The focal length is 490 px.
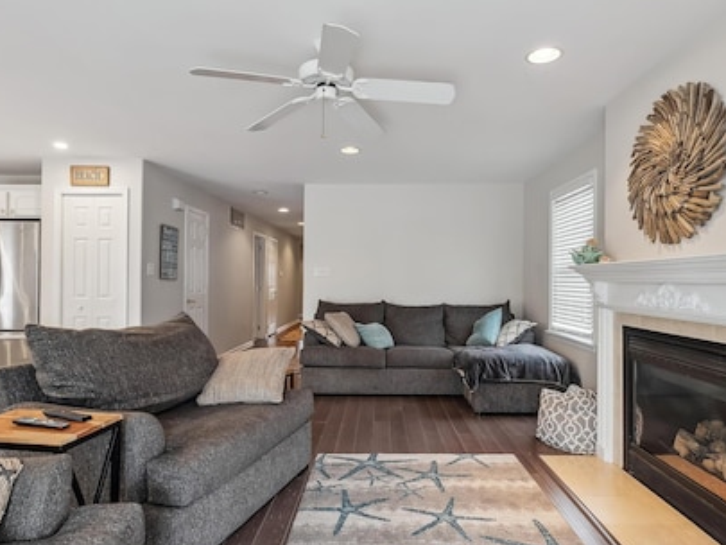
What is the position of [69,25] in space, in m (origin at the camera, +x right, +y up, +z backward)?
(-1.40, 1.17, -2.41)

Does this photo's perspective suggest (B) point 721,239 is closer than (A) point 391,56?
Yes

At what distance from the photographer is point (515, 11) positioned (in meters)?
2.19

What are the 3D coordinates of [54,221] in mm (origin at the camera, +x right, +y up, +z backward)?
(-3107, 506, -5051)

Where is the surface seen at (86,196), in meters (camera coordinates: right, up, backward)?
(-2.79, 0.76, -5.07)

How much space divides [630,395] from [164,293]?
4749mm

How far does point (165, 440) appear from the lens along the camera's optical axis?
2.06 metres

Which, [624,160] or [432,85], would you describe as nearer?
[432,85]

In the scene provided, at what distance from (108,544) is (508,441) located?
9.53ft

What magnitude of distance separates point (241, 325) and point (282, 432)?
19.5ft

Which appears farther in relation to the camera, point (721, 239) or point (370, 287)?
point (370, 287)

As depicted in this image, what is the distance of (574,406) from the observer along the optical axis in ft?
10.9

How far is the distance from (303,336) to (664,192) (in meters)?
3.84

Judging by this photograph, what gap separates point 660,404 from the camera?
105 inches

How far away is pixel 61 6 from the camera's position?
2.25 meters

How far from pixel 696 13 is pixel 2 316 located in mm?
6005

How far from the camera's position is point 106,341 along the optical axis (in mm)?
2404

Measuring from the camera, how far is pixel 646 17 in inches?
86.6

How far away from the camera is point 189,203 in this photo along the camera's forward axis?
6.15m

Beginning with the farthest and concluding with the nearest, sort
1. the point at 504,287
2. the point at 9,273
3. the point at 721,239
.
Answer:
the point at 504,287 → the point at 9,273 → the point at 721,239

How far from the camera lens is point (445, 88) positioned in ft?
7.86

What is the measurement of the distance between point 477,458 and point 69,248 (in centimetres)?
444

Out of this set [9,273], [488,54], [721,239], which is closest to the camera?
[721,239]
